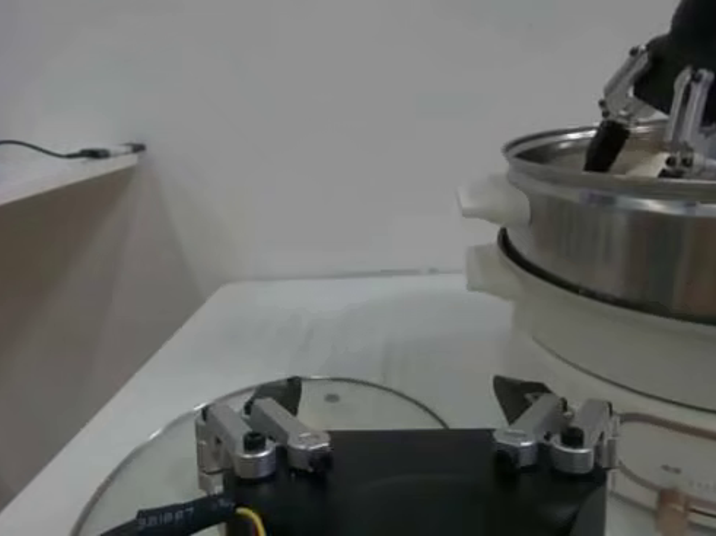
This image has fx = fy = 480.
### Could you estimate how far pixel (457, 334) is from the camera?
21.4 inches

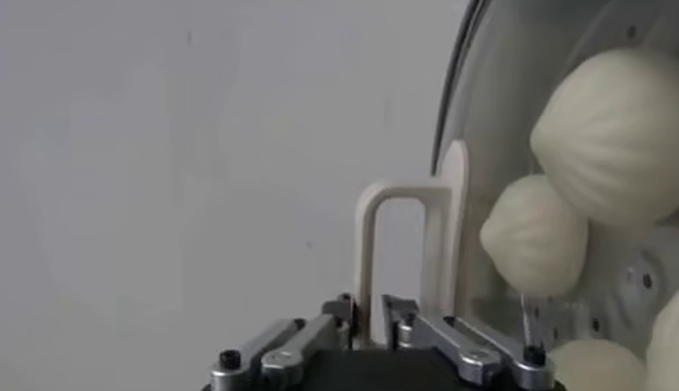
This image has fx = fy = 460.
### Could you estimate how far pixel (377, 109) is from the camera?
20.0 inches

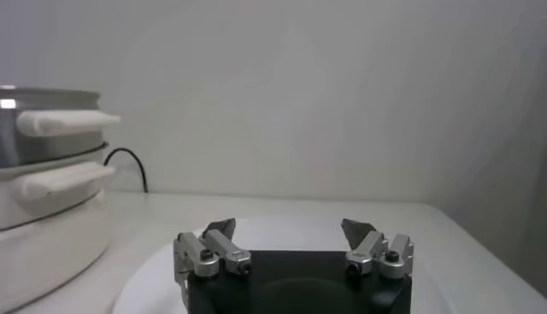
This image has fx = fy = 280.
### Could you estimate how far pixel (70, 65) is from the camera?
24.8 inches

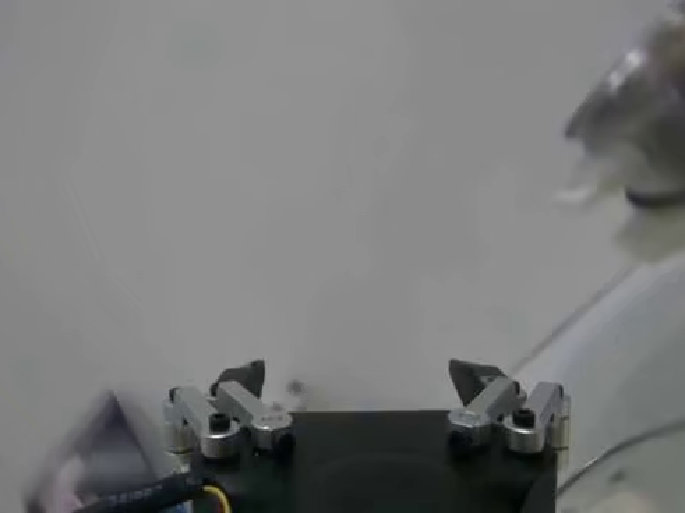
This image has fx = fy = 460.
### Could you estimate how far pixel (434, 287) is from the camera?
26.8 inches

